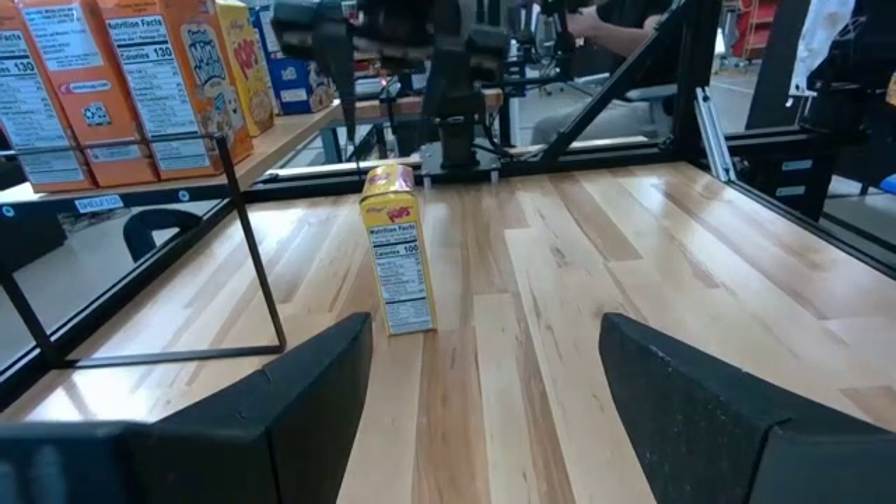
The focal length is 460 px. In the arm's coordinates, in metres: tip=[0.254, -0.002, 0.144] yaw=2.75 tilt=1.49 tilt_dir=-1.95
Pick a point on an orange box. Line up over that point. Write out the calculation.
Orange box: pixel (66, 28)
Where the gripper would land: below the picture
Gap right in the picture ≈ -0.240 m
Gap up in the picture ≈ 0.218 m
Picture right, in the arm's axes = (cos(yaw), sin(yaw)) = (cos(2.75), sin(2.75)) = (-0.924, 0.382)
Picture up, in the arm's axes = (-sin(yaw), cos(yaw)) = (-0.382, -0.924)
Move = gap right · picture right + gap up · picture up = -0.240 · (-0.924, 0.382) + 0.218 · (-0.382, -0.924) = (0.138, -0.293) m
New position = tip + move = (0.254, -0.002) + (0.138, -0.293) = (0.392, -0.295) m
Length of the move = √(0.138² + (-0.293)²) = 0.324 m
Lined up to begin with (within 0.02 m)? 0.324 ≥ 0.02, so no
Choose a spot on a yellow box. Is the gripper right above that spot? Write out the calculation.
Yellow box: pixel (389, 207)
Where the gripper would land: below the picture
Gap right in the picture ≈ -0.061 m
Gap up in the picture ≈ 0.224 m
Picture right, in the arm's axes = (cos(yaw), sin(yaw)) = (cos(2.75), sin(2.75)) = (-0.924, 0.382)
Picture up, in the arm's axes = (-sin(yaw), cos(yaw)) = (-0.382, -0.924)
Move = gap right · picture right + gap up · picture up = -0.061 · (-0.924, 0.382) + 0.224 · (-0.382, -0.924) = (-0.029, -0.230) m
New position = tip + move = (0.254, -0.002) + (-0.029, -0.230) = (0.225, -0.232) m
Length of the move = √((-0.029)² + (-0.230)²) = 0.232 m
Lined up (within 0.02 m)? 0.232 ≥ 0.02, so no
